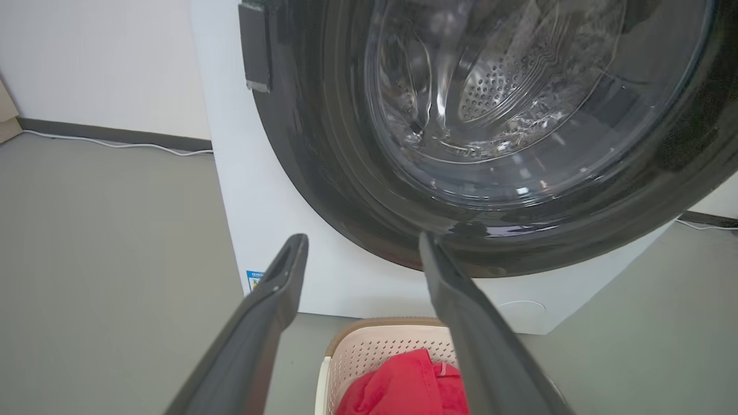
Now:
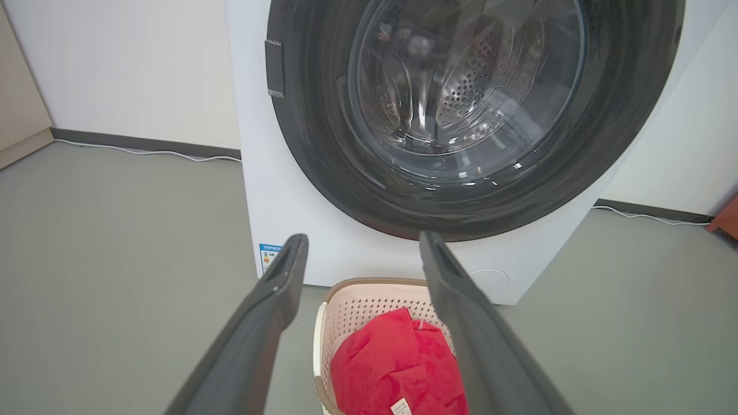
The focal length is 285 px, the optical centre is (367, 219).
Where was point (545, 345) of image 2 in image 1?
[581, 382]
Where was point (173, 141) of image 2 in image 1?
[154, 132]
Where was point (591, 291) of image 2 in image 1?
[626, 311]
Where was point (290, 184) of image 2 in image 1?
[281, 200]
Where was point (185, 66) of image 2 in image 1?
[163, 46]
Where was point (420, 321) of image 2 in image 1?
[441, 365]
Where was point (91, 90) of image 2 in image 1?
[59, 75]
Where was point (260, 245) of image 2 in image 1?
[248, 272]
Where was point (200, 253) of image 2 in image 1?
[178, 269]
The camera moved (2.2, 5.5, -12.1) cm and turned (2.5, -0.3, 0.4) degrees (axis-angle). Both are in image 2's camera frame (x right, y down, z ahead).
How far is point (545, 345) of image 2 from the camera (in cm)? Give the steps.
Match in image 1: (581, 382)
Lens distortion: too large to triangulate
Depth by eye: about 66.8 cm
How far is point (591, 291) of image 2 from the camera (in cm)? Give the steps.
Match in image 1: (626, 311)
Lens distortion: too large to triangulate
Depth by eye: about 84.2 cm
